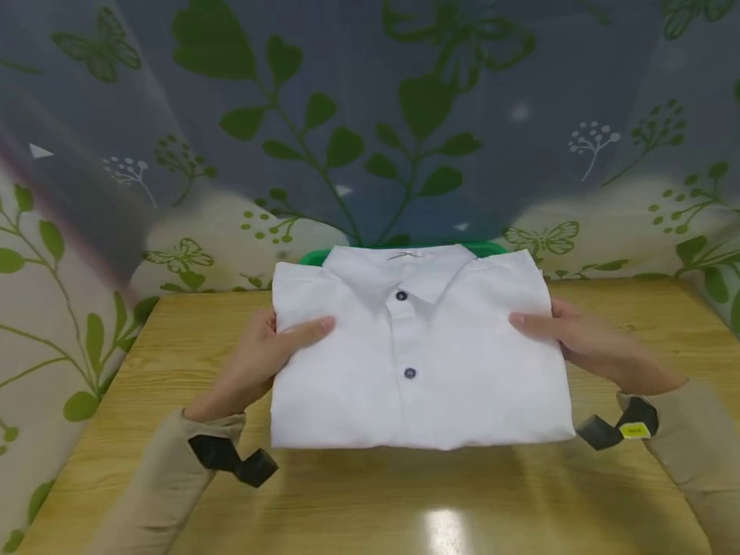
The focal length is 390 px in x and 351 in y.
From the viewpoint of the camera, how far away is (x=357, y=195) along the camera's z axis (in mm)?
572

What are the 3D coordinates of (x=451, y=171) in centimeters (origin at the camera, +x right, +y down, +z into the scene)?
(11.3, -16.4, 53.5)

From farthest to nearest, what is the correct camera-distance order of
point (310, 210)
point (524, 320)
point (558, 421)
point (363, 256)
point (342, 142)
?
point (310, 210) > point (342, 142) > point (363, 256) > point (524, 320) > point (558, 421)

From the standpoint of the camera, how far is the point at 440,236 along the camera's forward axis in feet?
2.117

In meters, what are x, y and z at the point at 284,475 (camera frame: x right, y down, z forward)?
(-0.107, 0.276, 0.491)

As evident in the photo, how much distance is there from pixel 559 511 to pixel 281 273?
1.464ft

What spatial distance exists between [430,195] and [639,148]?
0.273 m

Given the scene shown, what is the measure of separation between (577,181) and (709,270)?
1.127 ft

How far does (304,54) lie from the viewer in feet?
1.375

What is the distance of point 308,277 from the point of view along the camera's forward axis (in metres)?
0.410

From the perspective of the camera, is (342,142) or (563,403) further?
(342,142)

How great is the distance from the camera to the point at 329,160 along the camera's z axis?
1.689 feet

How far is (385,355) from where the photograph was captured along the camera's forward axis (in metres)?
0.394

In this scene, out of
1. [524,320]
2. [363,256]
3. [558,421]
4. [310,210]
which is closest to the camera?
[558,421]

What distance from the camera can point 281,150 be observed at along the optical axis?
0.501 m

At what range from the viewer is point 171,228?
2.064 feet

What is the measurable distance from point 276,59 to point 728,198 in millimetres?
623

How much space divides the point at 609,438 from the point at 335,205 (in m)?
0.468

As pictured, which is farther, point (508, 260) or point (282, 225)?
point (282, 225)

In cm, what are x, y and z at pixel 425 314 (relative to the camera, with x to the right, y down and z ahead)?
(5.7, 4.3, 39.9)

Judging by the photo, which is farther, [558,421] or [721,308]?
[721,308]

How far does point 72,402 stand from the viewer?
550mm

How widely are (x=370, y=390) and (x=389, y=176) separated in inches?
12.55
